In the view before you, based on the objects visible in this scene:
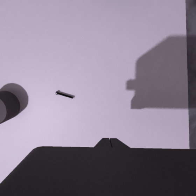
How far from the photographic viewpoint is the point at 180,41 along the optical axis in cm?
15.0

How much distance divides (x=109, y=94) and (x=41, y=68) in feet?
0.315

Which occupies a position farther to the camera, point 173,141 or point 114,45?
point 173,141

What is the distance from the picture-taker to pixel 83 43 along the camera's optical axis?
0.503 feet

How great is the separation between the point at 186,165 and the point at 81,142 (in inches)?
6.02

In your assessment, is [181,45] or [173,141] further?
[173,141]

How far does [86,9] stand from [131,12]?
0.177ft

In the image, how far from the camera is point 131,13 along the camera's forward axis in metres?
0.146

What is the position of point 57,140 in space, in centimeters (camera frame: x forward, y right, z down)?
(18.0, -6.0, 6.3)

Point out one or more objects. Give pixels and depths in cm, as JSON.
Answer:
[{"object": "bolt", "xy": [63, 94], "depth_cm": 16.3}]

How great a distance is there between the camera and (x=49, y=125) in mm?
175

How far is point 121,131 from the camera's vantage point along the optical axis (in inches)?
6.85

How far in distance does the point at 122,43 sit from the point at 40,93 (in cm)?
12.7

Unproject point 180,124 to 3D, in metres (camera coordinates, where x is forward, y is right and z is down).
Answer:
(0.170, 0.115, 0.037)

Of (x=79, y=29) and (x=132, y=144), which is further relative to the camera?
(x=132, y=144)

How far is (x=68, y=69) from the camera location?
0.160 m

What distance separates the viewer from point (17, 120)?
17.5 cm

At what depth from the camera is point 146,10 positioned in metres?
0.145
